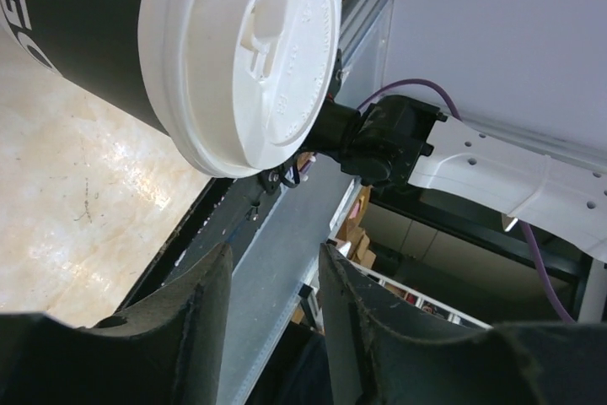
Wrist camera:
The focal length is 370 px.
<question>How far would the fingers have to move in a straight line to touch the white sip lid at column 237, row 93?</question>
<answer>approx. 7.4 cm</answer>
